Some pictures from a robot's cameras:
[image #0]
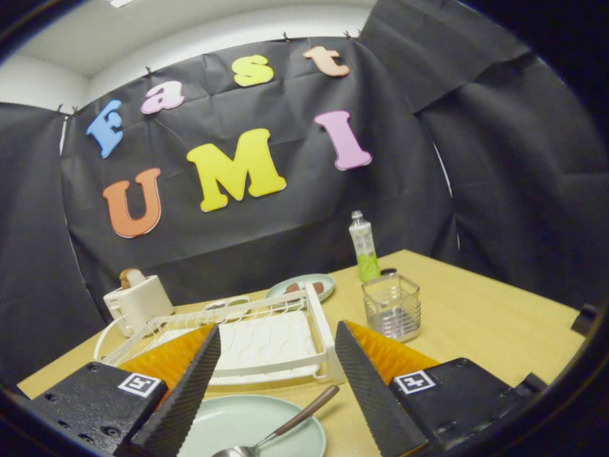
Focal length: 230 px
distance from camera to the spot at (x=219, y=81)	833 mm.
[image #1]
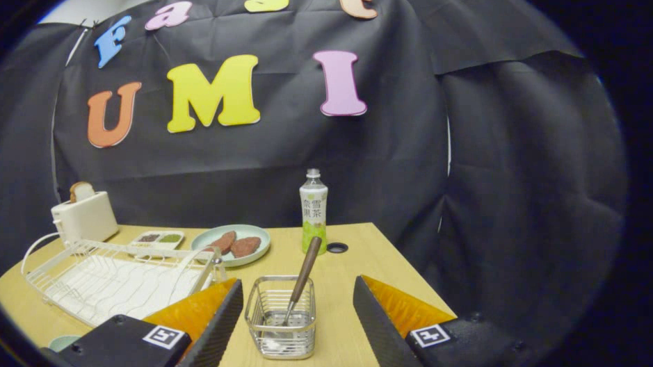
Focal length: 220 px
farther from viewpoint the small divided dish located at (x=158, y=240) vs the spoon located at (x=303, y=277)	The small divided dish.
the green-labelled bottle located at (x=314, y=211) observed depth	466 mm.
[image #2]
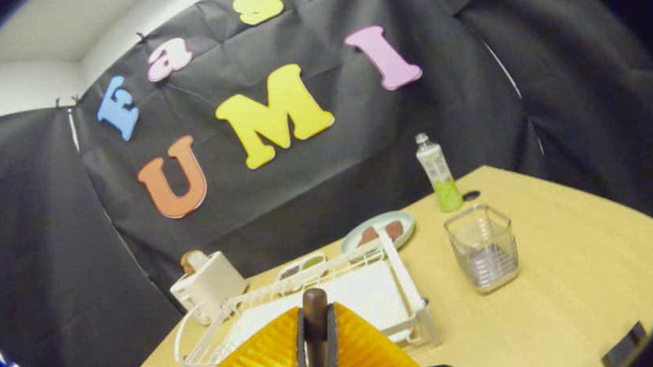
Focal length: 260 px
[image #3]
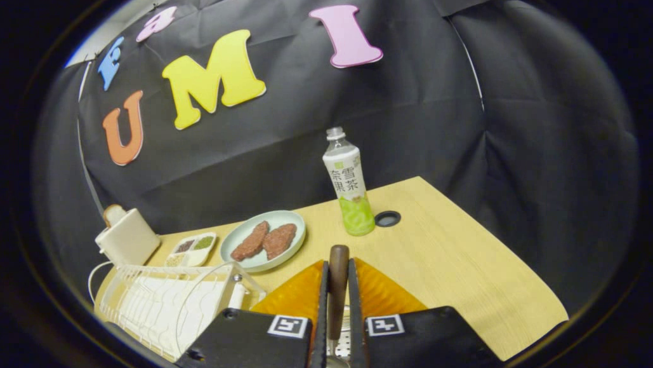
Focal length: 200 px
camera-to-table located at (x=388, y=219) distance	389 mm.
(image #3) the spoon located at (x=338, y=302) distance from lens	118 mm.
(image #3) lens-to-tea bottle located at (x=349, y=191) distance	316 mm.
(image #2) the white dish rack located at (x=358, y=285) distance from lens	452 mm.
